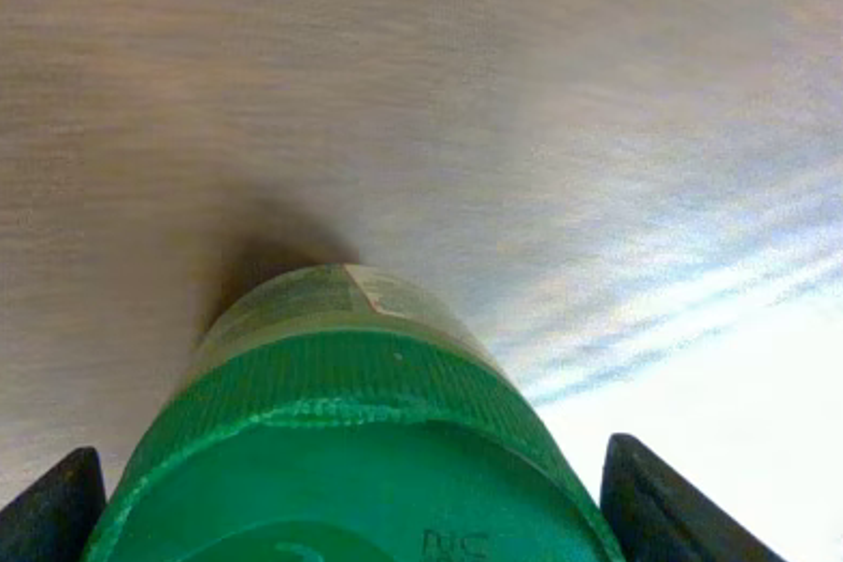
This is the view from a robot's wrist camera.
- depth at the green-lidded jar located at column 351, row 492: 74 mm.
